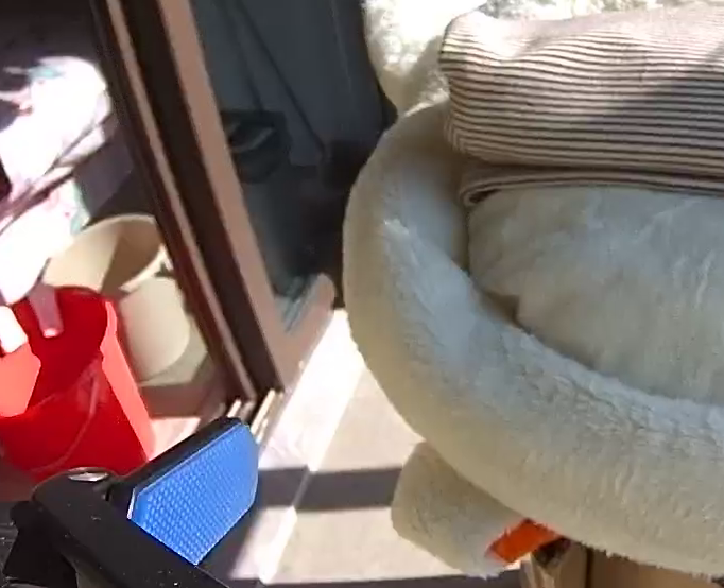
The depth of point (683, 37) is 0.331 m.
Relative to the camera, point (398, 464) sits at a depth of 1.458 m.
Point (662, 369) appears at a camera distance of 0.274 m.
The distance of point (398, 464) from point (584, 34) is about 1.197 m.
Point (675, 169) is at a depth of 0.318 m.
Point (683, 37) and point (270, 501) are 1.238 m apart.
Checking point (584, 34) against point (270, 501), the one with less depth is point (584, 34).
